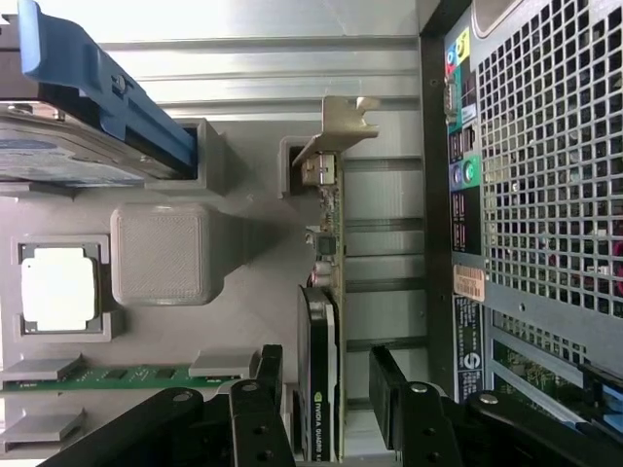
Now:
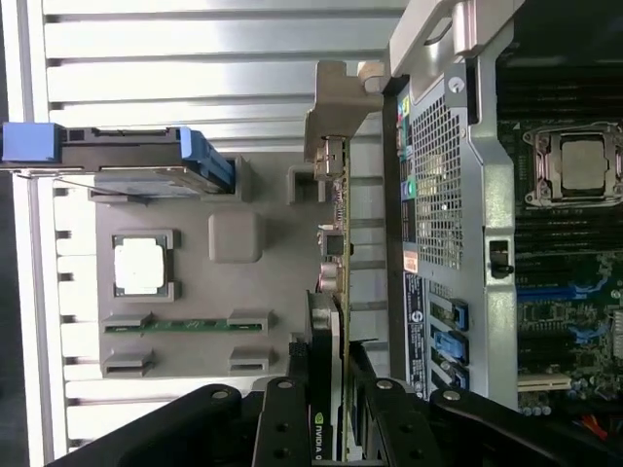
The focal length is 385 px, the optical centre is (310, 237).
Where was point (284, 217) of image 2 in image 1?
[276, 216]
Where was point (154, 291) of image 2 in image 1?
[82, 326]
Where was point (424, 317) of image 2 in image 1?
[483, 362]
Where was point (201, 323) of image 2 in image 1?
[152, 373]
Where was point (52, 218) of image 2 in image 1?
out of view
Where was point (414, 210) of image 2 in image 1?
[478, 205]
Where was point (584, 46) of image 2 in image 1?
out of view
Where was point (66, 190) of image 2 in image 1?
out of view
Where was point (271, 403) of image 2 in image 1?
on the gripper
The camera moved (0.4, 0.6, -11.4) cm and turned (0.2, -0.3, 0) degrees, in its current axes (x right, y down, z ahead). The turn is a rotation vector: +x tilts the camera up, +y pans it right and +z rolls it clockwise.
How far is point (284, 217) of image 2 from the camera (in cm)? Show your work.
In image 1: (276, 216)
Lens distortion: small
Corrected for the turn = (276, 216) rotated by (-0.2, 0.3, 0) degrees = (278, 217)
Disparity in x = 278 - 284 = -6 px, too small to triangulate
Depth by eye ≈ 36.0 cm
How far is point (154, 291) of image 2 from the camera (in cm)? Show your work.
In image 1: (82, 326)
Lens distortion: small
Corrected for the turn = (82, 326) rotated by (-0.2, 0.3, 0) degrees = (85, 327)
Disparity in x = 85 - 154 = -69 px
Pixels from centre = 85 - 310 = -225 px
Depth = (focal length * move right - pixels from centre * move ahead) / disparity = (385 * 0.4 - (-225) * (-11.4)) / (-69) = (154 - 2565) / (-69) = -2411 / (-69) = 34.9 cm
